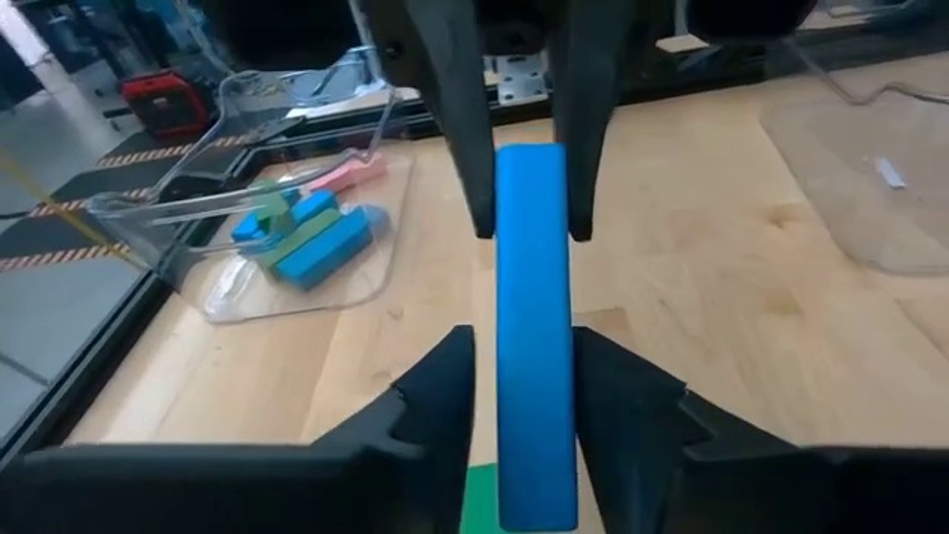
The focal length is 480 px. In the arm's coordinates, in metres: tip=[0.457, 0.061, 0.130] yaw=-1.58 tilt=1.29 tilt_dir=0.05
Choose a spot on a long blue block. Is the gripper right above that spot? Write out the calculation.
Long blue block: pixel (536, 297)
Where the gripper would land: (523, 355)
Error right in the image ≈ 0.005 m
Error up in the image ≈ -0.003 m
Image right, in the arm's axes = (cos(yaw), sin(yaw)) = (cos(-1.58), sin(-1.58)) = (-0.009, -1.000)
Image up, in the arm's axes = (-sin(yaw), cos(yaw)) = (1.000, -0.009)
Move = error right × image right + error up × image up = 0.005 × (-0.009, -1.000) + (-0.003) × (1.000, -0.009) = (-0.003, -0.005) m
Target = tip + move = (0.457, 0.061) + (-0.003, -0.005) = (0.454, 0.056) m
Distance to move = √((-0.003)² + (-0.005)²) = 0.006 m
Lined up (within 0.02 m)? 0.006 < 0.02, so yes
